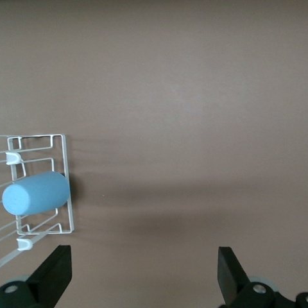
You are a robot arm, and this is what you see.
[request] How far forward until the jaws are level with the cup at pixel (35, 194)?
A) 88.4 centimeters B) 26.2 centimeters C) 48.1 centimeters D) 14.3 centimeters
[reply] B) 26.2 centimeters
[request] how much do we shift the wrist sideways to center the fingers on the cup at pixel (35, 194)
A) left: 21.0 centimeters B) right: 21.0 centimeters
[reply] A) left: 21.0 centimeters
